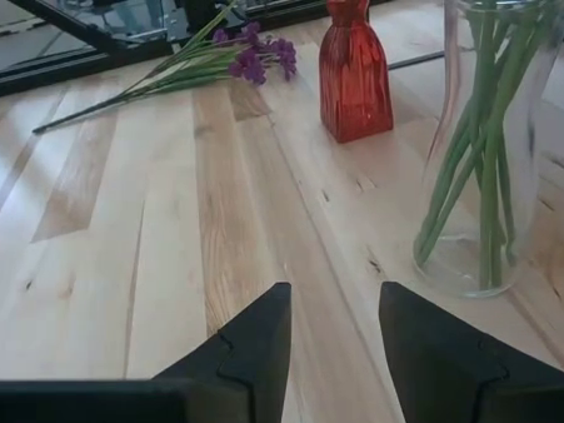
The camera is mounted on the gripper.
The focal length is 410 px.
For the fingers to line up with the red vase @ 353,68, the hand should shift 33 millimeters right.
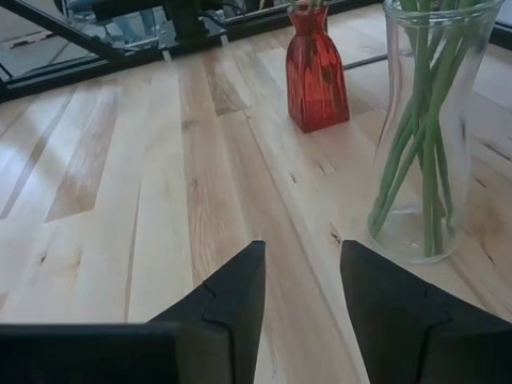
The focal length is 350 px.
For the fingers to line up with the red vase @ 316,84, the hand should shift 33 millimeters right.
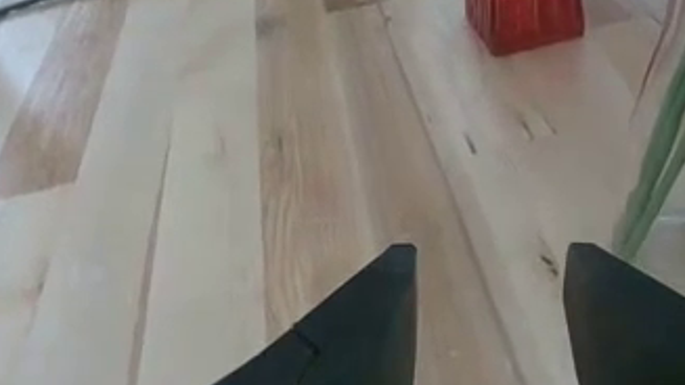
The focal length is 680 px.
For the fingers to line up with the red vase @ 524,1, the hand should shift 39 millimeters right.
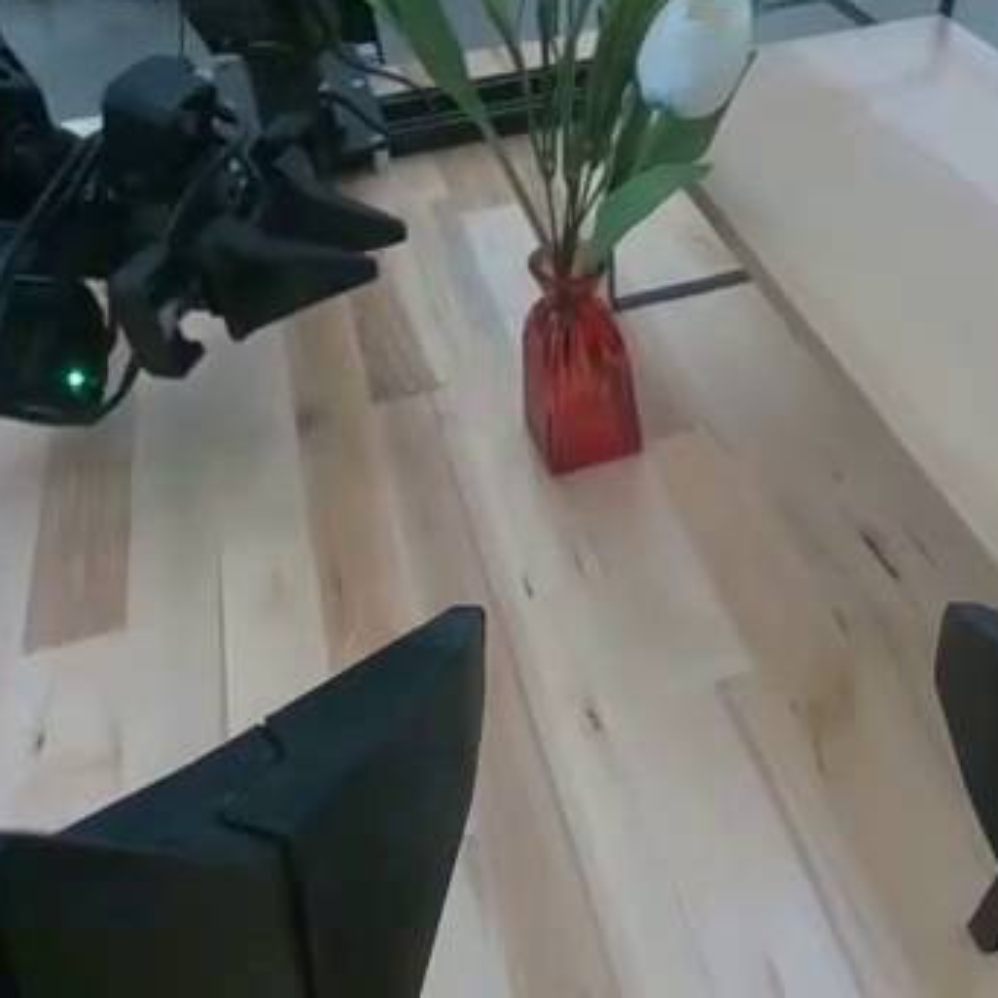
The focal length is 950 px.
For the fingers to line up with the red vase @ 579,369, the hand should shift 33 millimeters left.
